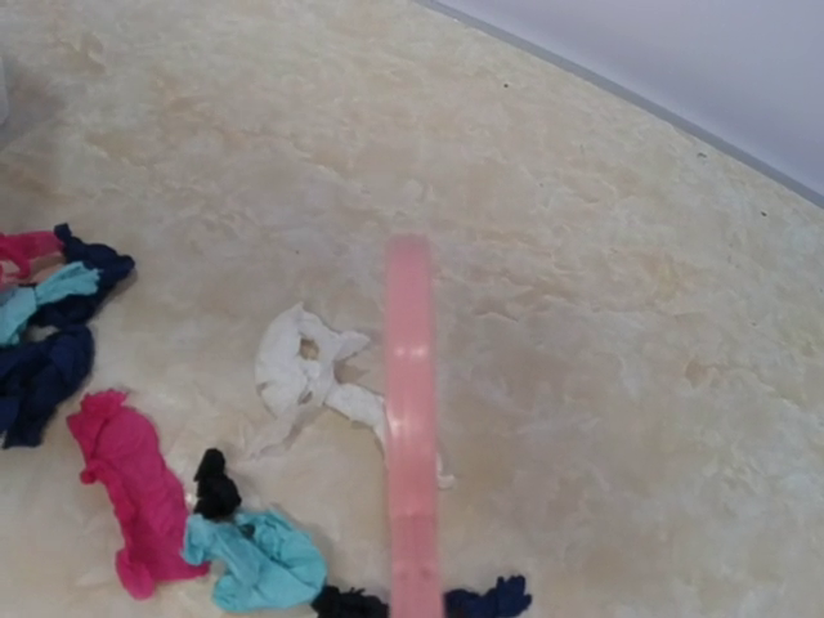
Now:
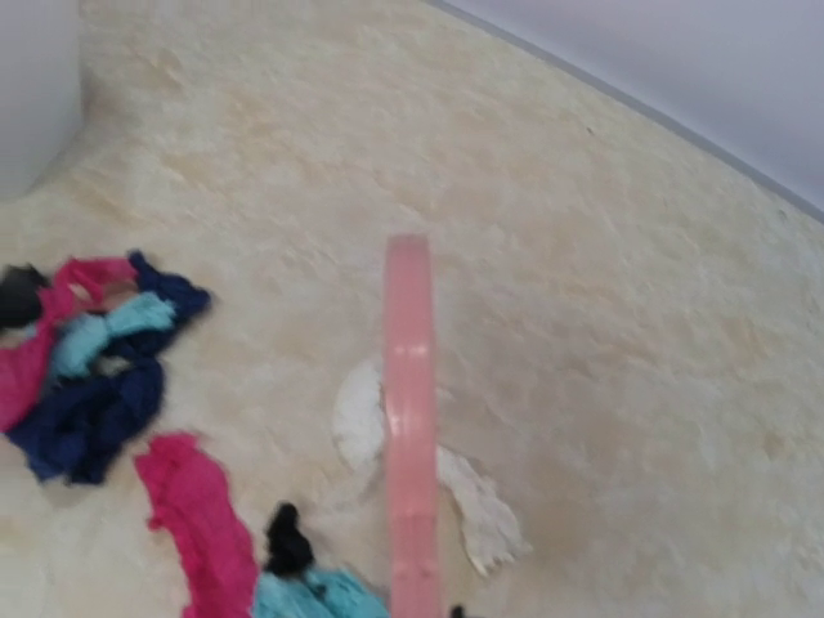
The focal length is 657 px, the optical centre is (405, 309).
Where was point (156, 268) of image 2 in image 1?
[83, 240]
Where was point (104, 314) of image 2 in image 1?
[34, 286]
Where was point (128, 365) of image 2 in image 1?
[57, 331]
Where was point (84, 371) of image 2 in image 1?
[15, 339]
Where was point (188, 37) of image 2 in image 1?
[109, 21]
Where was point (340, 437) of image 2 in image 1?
[263, 385]
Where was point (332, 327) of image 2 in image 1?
[254, 284]
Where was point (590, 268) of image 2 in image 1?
[506, 214]
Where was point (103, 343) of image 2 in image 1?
[33, 312]
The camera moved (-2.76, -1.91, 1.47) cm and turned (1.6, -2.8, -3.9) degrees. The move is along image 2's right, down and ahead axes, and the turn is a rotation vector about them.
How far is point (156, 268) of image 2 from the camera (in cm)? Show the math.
In image 1: (83, 240)
Lens distortion: too large to triangulate
Depth: about 35.3 cm
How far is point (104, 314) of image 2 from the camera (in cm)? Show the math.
In image 1: (34, 286)
Lens distortion: too large to triangulate
Depth: about 31.2 cm
